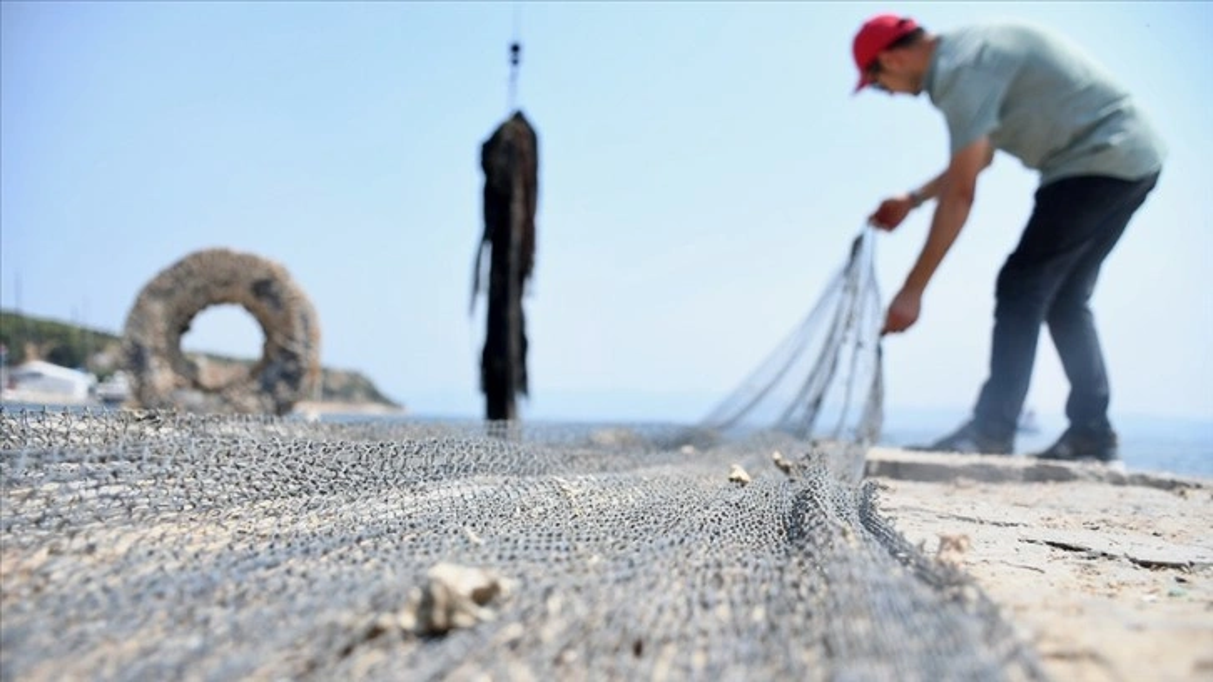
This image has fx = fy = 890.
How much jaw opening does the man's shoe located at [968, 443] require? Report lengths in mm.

99 mm

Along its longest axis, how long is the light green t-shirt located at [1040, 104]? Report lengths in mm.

656 mm

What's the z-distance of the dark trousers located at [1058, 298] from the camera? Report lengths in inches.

106.4 in

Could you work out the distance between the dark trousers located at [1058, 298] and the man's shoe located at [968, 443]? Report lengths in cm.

51.9 cm

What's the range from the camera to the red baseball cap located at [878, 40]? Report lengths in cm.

230.7 cm

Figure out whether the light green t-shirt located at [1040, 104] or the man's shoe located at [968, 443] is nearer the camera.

the light green t-shirt

